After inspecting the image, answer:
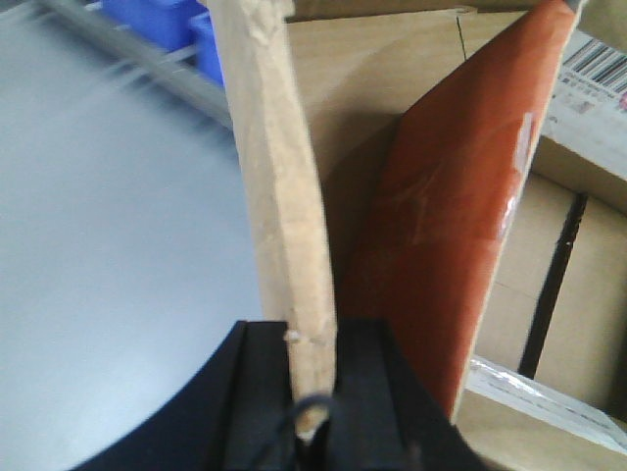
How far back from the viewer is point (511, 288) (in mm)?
301

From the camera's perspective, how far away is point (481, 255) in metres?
0.126

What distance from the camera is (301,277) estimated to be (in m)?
0.091

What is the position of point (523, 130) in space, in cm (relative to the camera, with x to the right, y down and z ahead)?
(6.1, -2.3, 13.3)

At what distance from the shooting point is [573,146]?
11.46 inches

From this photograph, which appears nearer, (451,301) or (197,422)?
(197,422)

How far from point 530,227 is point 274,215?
0.265 metres

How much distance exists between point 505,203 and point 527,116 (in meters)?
0.027

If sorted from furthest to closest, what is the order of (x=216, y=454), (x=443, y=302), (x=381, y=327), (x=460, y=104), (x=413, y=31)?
(x=413, y=31) > (x=460, y=104) > (x=443, y=302) > (x=381, y=327) > (x=216, y=454)

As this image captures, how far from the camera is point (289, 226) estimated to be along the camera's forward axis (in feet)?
0.303

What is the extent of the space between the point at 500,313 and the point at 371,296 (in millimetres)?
146

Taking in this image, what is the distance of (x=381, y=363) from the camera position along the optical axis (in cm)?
8.9

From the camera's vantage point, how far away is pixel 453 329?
0.123 metres

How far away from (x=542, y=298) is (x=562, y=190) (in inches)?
3.01

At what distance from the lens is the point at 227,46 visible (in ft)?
0.391

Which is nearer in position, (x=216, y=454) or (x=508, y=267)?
(x=216, y=454)

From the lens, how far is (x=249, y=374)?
89 mm

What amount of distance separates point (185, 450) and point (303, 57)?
0.244 m

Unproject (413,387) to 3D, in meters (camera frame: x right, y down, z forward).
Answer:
(0.019, 0.029, 0.083)

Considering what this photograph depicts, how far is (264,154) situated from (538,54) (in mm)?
92

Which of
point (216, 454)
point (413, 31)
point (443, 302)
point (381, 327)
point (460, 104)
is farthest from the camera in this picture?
point (413, 31)

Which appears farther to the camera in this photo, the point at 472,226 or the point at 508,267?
the point at 508,267

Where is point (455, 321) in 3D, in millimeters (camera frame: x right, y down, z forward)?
(39, 27, 123)
